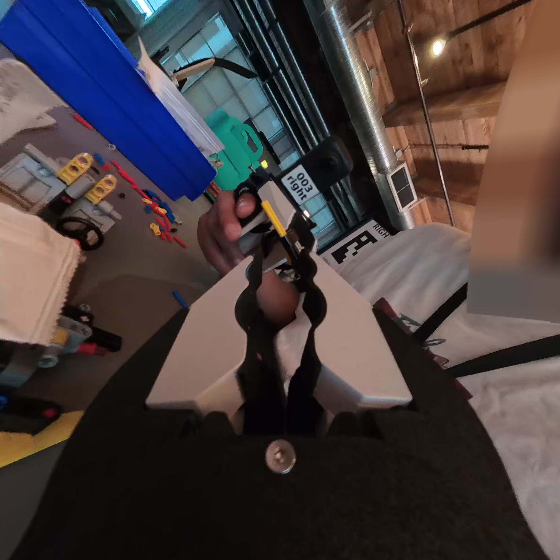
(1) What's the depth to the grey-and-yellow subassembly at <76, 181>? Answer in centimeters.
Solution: 15.3 centimeters
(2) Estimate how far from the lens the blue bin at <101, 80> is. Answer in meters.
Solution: 0.341 meters
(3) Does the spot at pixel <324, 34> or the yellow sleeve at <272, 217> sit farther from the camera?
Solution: the spot at pixel <324, 34>
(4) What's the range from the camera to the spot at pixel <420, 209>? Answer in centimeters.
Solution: 453.6 centimeters
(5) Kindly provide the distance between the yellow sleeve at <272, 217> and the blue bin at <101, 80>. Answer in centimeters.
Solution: 37.3 centimeters
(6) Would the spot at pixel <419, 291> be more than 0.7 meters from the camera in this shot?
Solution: nope
